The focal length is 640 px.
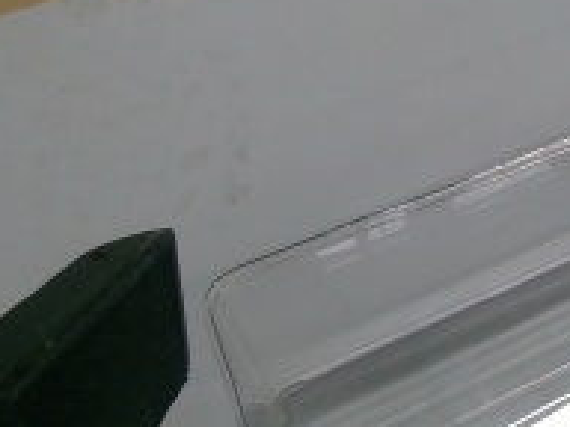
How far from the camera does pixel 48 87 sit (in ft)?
1.145

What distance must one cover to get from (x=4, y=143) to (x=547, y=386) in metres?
0.266

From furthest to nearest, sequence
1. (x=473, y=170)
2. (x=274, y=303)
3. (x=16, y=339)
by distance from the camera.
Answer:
(x=473, y=170), (x=274, y=303), (x=16, y=339)

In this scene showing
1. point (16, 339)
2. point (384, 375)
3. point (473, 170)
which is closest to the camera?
point (16, 339)

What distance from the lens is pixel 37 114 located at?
33.9cm

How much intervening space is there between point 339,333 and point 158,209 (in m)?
0.101

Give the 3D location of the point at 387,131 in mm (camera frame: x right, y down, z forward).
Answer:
(48, -38, 295)

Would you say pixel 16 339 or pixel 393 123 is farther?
pixel 393 123

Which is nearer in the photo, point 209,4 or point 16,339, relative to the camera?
point 16,339

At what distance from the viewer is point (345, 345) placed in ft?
0.777

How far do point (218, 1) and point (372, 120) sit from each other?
0.128 metres

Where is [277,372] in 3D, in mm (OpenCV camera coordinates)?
(-2, 57, 236)

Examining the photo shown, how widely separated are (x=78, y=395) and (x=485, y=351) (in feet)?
0.589

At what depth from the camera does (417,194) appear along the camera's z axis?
0.890ft

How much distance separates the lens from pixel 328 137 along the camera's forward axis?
29.8 cm

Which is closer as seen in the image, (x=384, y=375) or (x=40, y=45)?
(x=384, y=375)

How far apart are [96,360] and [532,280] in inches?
7.78

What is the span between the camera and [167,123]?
321 mm

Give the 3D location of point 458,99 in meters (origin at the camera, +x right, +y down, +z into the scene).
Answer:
(0.083, -0.055, 0.299)

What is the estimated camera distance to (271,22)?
354 mm

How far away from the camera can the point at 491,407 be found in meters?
0.212

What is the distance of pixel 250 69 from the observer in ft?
1.098

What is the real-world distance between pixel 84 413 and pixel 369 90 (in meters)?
0.258
